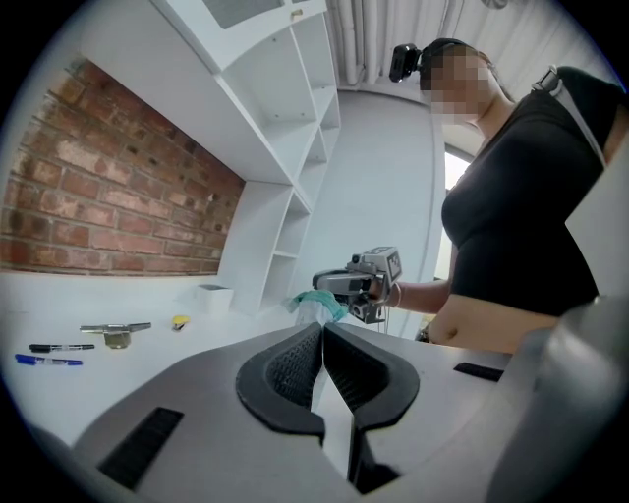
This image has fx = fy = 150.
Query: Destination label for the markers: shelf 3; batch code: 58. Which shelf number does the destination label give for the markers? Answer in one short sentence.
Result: The label says the markers should go to shelf 3.
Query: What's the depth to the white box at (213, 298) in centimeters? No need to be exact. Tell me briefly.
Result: Estimated at 40 centimeters.
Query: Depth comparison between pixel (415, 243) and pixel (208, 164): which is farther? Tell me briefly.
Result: Pixel (415, 243), I'd say.
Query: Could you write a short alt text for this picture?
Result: A person with a head-mounted camera works at a white desk beside a brick wall and shelves, seen from a gripper's camera.
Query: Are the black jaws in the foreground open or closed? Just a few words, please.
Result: Closed, with tips together
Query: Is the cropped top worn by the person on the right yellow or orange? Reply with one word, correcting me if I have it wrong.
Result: Black
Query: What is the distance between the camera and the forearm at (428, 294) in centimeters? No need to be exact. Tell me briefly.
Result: Roughly 29 centimeters.
